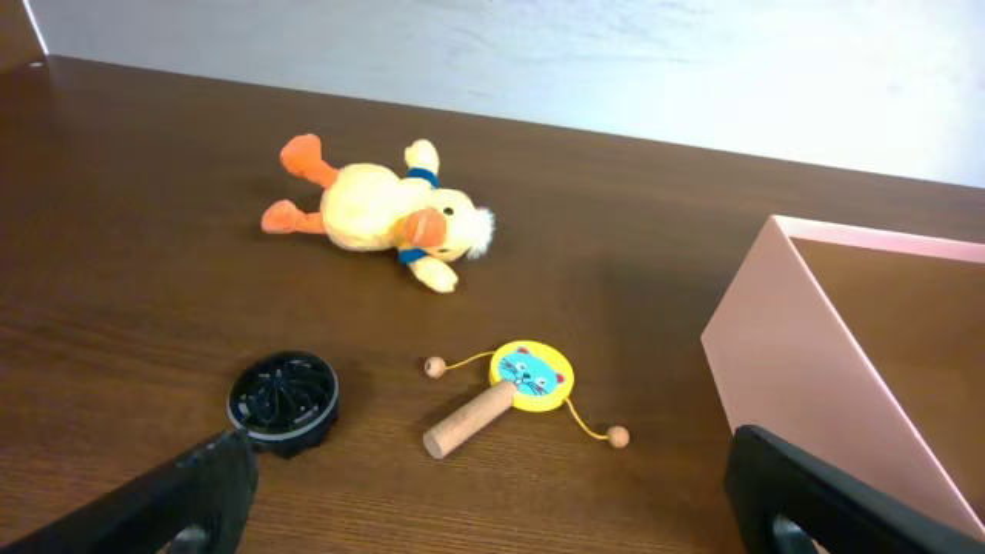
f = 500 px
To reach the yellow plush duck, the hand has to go left.
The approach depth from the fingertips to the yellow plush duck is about 25.1 cm.
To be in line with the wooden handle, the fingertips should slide 1.7 cm to the left.
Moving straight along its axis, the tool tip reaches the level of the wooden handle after 12.2 cm.
